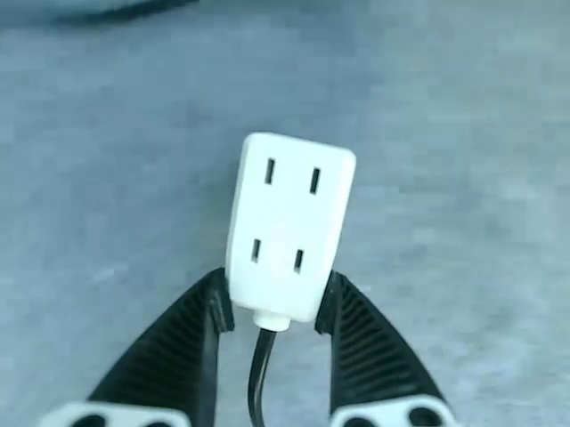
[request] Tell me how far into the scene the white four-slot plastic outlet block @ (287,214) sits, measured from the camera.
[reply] 111 millimetres.
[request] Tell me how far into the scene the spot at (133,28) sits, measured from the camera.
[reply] 118 millimetres.
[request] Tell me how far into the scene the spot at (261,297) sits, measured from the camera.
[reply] 117 millimetres.
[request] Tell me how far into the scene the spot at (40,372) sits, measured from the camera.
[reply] 163 millimetres.
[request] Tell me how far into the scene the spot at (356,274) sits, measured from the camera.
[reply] 146 millimetres.
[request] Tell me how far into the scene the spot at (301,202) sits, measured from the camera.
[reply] 110 millimetres.
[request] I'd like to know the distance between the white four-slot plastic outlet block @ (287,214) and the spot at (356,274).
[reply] 48 millimetres.
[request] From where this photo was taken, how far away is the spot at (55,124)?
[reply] 128 millimetres.
